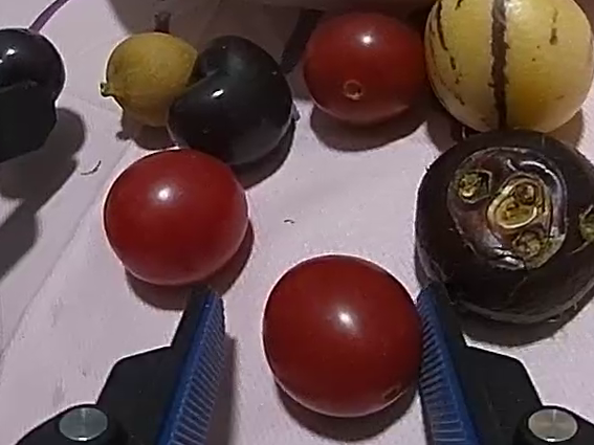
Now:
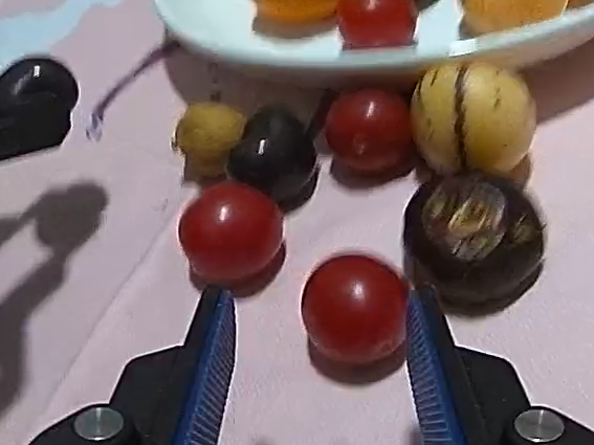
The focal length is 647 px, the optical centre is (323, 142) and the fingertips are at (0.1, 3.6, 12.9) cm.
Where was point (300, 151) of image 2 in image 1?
[268, 97]
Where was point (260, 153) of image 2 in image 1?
[214, 102]
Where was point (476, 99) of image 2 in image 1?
[523, 30]
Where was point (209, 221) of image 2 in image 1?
[145, 205]
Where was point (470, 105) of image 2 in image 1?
[515, 38]
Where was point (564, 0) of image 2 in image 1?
out of view
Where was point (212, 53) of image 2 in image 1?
out of view
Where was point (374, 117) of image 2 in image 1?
[372, 50]
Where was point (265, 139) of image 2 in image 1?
[221, 83]
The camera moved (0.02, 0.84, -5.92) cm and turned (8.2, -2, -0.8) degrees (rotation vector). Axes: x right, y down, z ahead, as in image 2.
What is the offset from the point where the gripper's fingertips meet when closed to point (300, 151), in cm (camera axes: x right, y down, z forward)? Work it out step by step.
Match in image 1: (268, 97)
Lens distortion: small
With the camera's turn undone = (268, 97) rotated by (-8.2, 2, 0.8) degrees = (291, 189)
Shift in y = 189 - 151 = 38 px
Pixels from centre = 189 - 142 = 47 px
Depth = (focal length * move down - pixels from centre * move ahead) / shift = (647 * 0.84 - 47 * (-5.92)) / 38 = (543.48 - (-278.24)) / 38 = 821.72 / 38 = 21.6 cm
Right of the camera = (x - centre x) * depth / focal length = (300 - 323) * 21.6 / 647 = -0.8 cm
Down from the camera = (y - centre y) * depth / focal length = (151 - 142) * 21.6 / 647 = 0.3 cm
Offset = (right, down, depth) - fingertips = (-0.8, 0.3, 21.6) - (0.1, 3.6, 12.9) = (-0.9, -3.3, 8.7) cm
Between the fingers? no
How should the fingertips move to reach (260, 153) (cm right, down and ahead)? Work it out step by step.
Match in image 1: (214, 102)
Lens distortion: small
With the camera's turn undone = (214, 102) rotated by (-8.2, 2, 0.8) degrees = (237, 193)
Shift in y = 193 - 153 = 40 px
Pixels from centre = 193 - 142 = 51 px
Depth = (focal length * move down - pixels from centre * move ahead) / shift = (647 * 0.84 - 51 * (-5.92)) / 40 = (543.48 - (-301.92)) / 40 = 845.4 / 40 = 21.1 cm
Right of the camera = (x - centre x) * depth / focal length = (260 - 323) * 21.1 / 647 = -2.1 cm
Down from the camera = (y - centre y) * depth / focal length = (153 - 142) * 21.1 / 647 = 0.4 cm
Offset = (right, down, depth) - fingertips = (-2.1, 0.4, 21.1) - (0.1, 3.6, 12.9) = (-2.2, -3.2, 8.2) cm
Between the fingers? no
